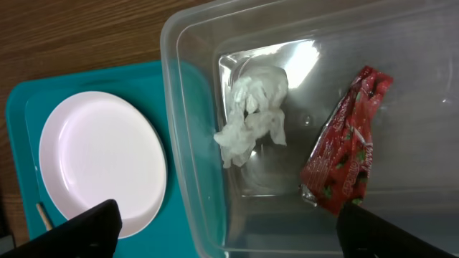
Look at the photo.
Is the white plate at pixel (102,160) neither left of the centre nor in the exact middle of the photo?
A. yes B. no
B
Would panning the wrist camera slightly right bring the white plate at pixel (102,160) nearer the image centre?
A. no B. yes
A
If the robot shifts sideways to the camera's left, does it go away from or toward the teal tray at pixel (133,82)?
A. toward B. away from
A
